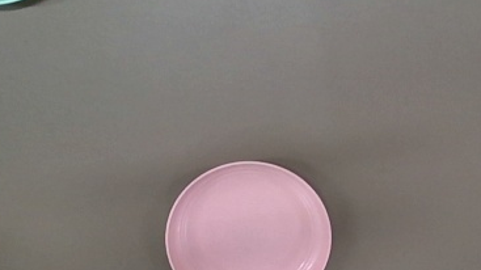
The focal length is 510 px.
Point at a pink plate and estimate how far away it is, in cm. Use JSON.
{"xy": [249, 239], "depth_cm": 63.0}
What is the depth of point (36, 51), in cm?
55.1
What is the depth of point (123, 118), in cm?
57.9
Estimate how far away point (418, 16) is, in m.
0.578
